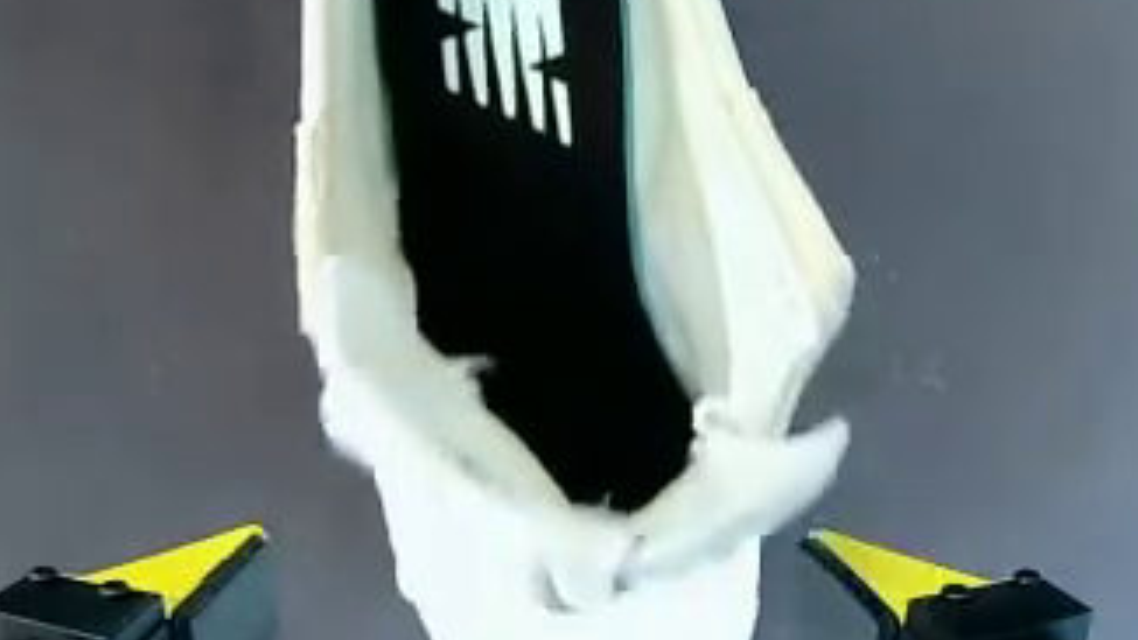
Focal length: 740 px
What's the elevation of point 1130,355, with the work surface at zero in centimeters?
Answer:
0.0 centimeters
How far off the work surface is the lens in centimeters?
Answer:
21.5 centimeters
